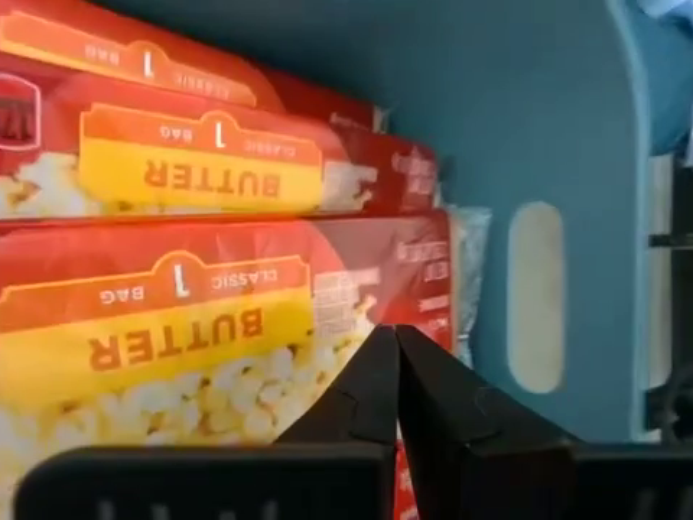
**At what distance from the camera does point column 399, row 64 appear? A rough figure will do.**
~15 cm

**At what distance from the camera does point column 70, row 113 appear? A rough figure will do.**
~9 cm

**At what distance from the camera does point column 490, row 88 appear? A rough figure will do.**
~14 cm

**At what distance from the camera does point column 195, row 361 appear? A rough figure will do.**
~10 cm

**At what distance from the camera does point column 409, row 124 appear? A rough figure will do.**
~16 cm

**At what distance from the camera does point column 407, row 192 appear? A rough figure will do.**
~15 cm

